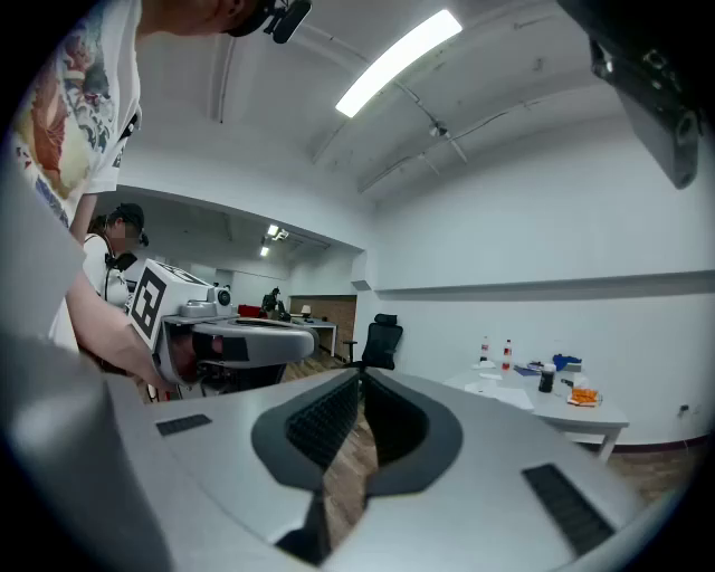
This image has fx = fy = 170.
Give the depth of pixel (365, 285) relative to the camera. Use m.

Estimated at 2.804 metres.

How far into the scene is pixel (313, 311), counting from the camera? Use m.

About 5.079 metres from the camera.

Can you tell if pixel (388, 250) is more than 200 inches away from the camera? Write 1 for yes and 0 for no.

0

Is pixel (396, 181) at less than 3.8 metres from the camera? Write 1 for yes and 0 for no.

1

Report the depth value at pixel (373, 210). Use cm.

Depth: 297.4 centimetres.

